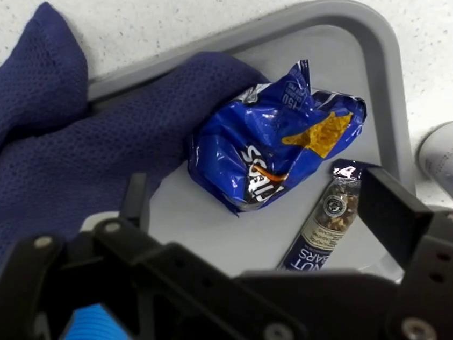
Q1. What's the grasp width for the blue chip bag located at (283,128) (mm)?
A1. 81 mm

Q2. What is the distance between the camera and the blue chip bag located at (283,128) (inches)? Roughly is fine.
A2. 10 in

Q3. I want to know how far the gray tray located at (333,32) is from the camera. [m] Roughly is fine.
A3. 0.29 m

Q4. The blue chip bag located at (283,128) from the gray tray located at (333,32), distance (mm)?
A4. 90 mm

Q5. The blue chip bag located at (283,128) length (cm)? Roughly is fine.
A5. 11 cm

